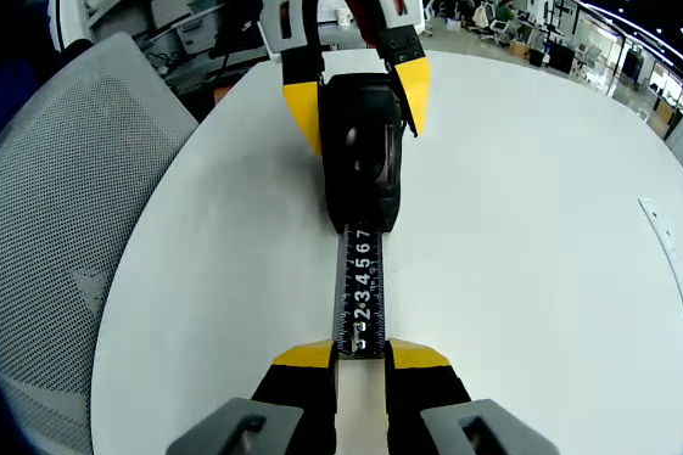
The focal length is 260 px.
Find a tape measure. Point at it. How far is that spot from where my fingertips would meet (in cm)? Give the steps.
Where the fingertips would meet: pixel (361, 338), depth ≈ 12.5 cm
Tape measure: pixel (359, 329), depth ≈ 11.3 cm
Ahead = object depth - fingertip depth = 11.3 - 12.5 = -1.2 cm
Right of the fingertips ≈ -0.1 cm
Down from the fingertips ≈ -1.1 cm
Distance = √(ahead² + right² + down²) = √((-1.2)² + (-0.1)² + (-1.1)²) = 1.6 cm
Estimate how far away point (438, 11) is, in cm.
397.6
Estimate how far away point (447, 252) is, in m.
0.16
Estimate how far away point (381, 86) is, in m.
0.13
